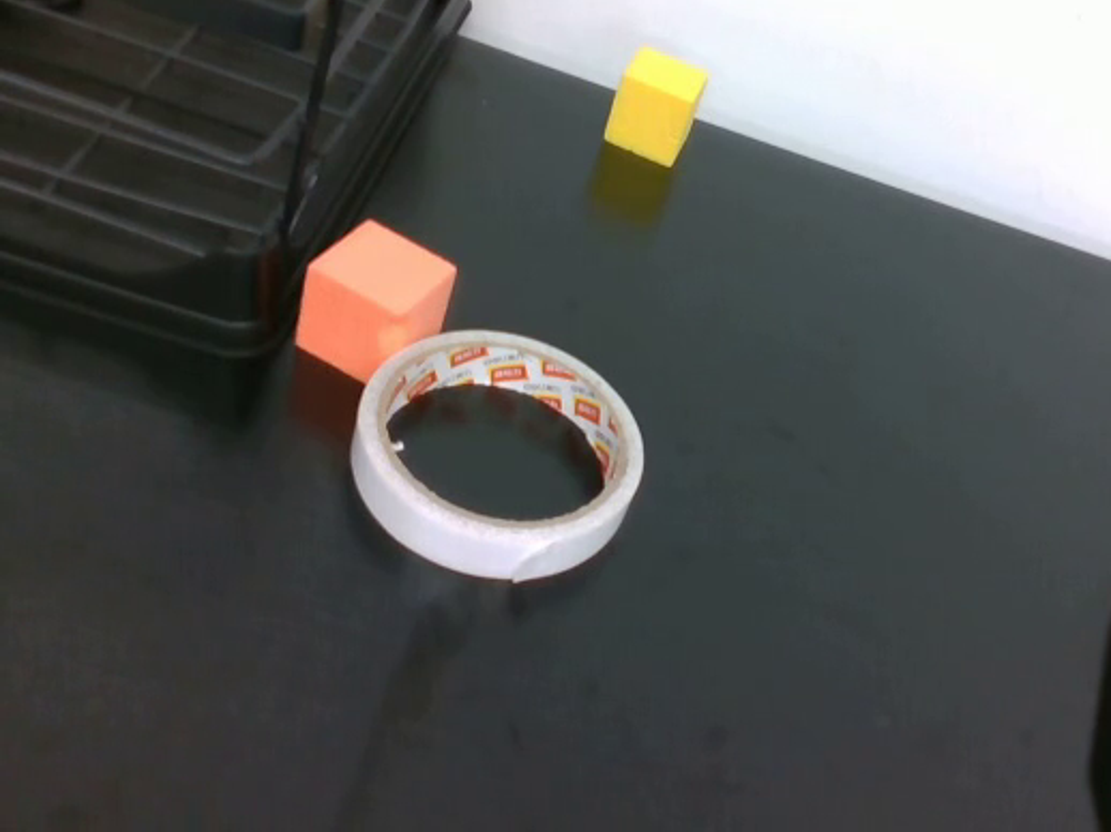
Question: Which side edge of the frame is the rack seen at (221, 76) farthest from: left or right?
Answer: right

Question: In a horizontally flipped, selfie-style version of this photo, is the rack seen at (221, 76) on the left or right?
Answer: right

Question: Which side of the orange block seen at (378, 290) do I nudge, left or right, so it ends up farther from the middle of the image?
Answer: right

